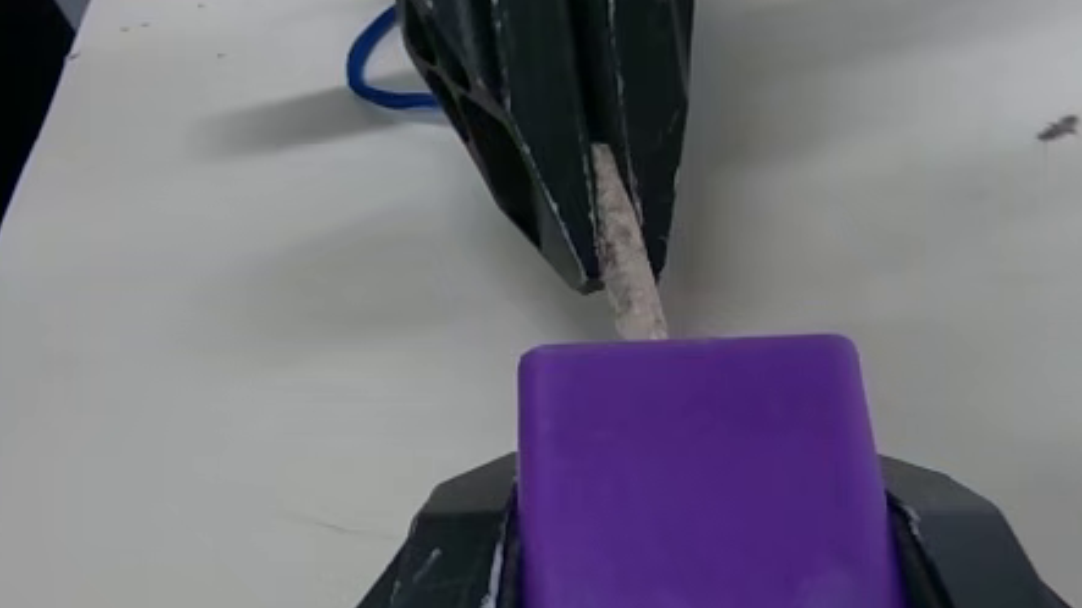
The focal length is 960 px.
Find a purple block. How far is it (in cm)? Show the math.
Location: (716, 599)
Edges: (524, 560), (893, 546)
Span in pixels = √((893 - 524)² + (560 - 546)²) = 369 px
Actual span ≈ 2.8 cm
Depth = focal length × actual span / span in pixels = 960 × 2.8 / 369 = 7.3 cm
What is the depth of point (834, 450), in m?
0.076
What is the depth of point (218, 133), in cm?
16.6
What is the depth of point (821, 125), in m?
0.143
